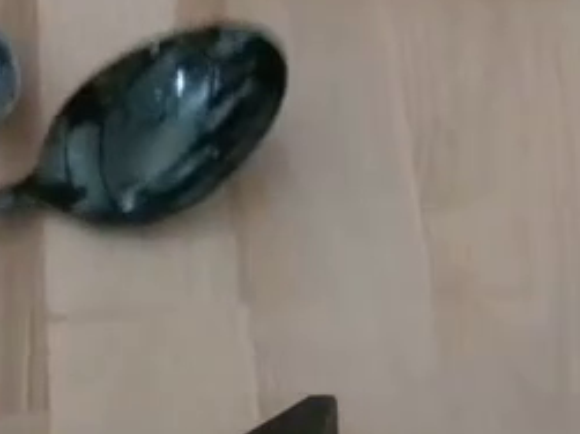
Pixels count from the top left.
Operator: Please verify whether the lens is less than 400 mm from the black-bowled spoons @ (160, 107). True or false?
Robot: True
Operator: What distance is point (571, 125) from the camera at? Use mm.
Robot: 207
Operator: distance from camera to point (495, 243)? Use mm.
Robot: 195
